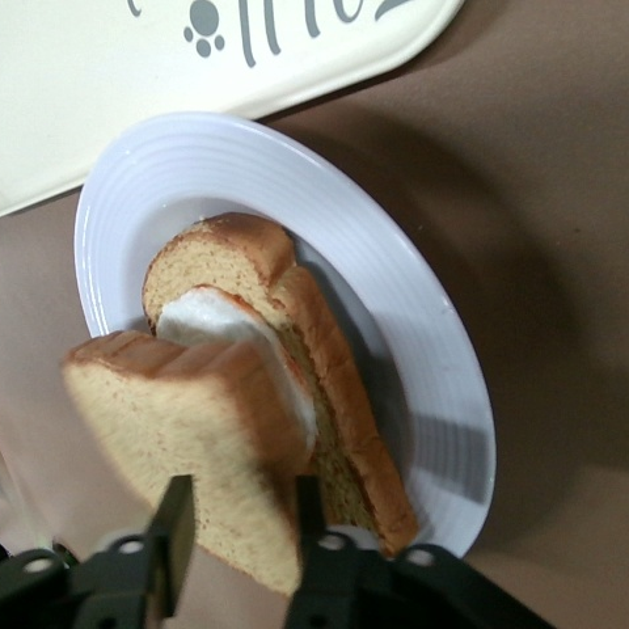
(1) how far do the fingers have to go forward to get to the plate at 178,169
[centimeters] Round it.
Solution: 4 centimetres
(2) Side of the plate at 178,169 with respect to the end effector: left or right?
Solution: left
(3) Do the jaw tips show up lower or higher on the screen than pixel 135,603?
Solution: higher
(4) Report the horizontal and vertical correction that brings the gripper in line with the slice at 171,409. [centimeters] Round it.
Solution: left 3 centimetres / up 3 centimetres
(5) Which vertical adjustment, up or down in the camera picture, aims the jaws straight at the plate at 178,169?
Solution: up
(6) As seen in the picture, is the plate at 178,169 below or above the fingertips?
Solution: above
